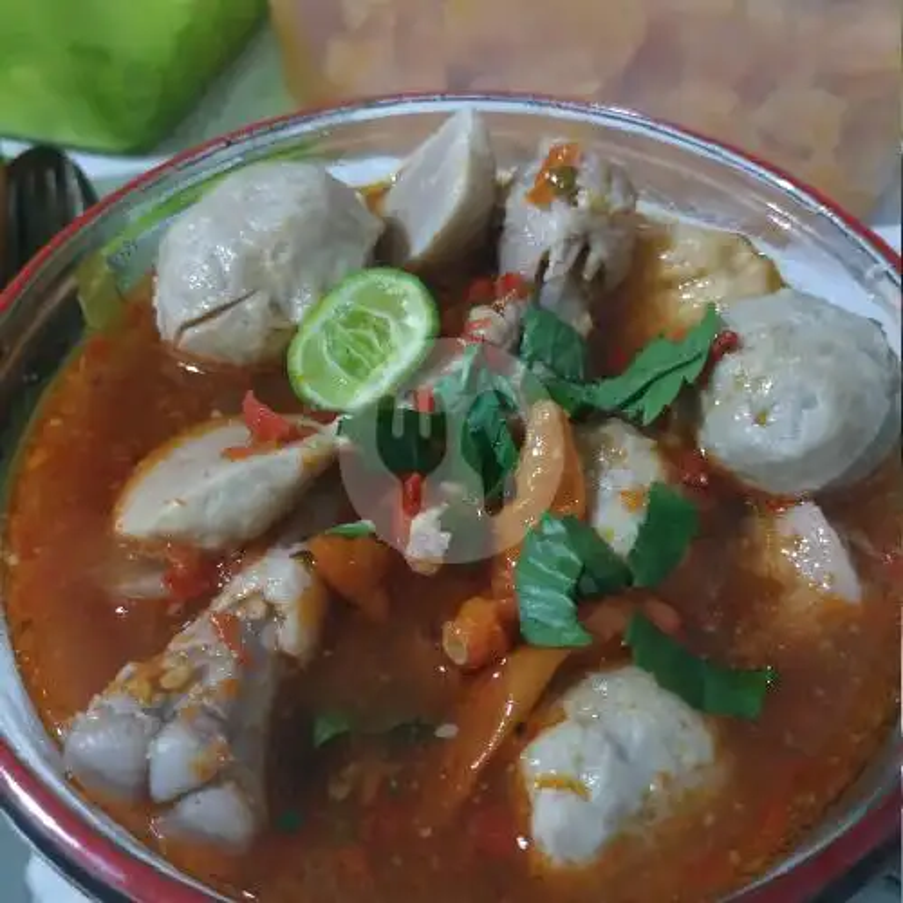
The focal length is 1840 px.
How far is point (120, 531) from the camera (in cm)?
38.0
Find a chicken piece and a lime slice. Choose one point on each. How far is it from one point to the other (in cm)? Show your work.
Chicken piece: at (204, 707), depth ≈ 34.0 cm
Lime slice: at (362, 338), depth ≈ 38.7 cm
Gap across the image ≈ 7.6 cm
Depth gap = 38.7 - 34.0 = 4.7 cm
Straight-line distance = √(gap across the image² + depth gap²) = √(7.6² + 4.7²) = 8.9 cm
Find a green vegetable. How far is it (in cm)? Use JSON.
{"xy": [645, 376], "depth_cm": 38.4}
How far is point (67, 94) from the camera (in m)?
0.517
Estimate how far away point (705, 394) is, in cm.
38.1
